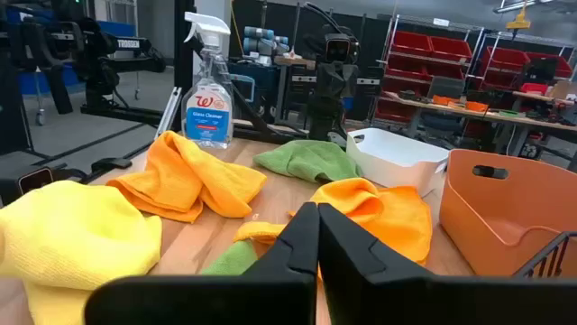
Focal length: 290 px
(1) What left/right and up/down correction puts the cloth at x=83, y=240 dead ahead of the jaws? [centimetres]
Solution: 19.5 cm to the left, 9.9 cm down
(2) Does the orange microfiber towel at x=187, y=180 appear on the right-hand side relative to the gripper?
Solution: no
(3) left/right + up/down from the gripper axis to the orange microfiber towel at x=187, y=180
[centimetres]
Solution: 15.5 cm to the left, 10.8 cm down
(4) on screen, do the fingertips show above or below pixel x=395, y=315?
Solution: above
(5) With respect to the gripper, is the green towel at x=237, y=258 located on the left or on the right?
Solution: left
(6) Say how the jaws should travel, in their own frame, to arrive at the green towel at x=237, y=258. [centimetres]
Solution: 6.1 cm to the left, 12.6 cm down, 13.2 cm forward
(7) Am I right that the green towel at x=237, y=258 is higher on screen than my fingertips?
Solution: no
